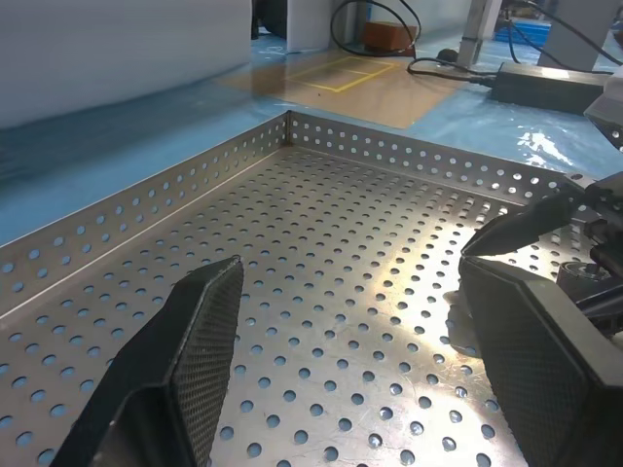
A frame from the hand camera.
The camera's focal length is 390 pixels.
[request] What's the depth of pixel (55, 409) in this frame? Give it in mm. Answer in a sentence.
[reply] The z-distance from the camera to pixel (55, 409) is 176 millimeters.
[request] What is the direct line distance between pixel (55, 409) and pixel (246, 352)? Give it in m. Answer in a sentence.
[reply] Going straight from pixel (55, 409) to pixel (246, 352) covers 0.091 meters.
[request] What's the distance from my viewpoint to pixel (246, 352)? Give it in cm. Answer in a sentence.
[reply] Measured from the camera, pixel (246, 352) is 20.5 centimeters away.
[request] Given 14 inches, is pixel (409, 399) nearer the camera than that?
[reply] yes
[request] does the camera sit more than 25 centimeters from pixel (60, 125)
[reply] yes
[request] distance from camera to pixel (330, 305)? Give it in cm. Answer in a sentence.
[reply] Seen from the camera, pixel (330, 305) lies at a depth of 23.6 centimeters.
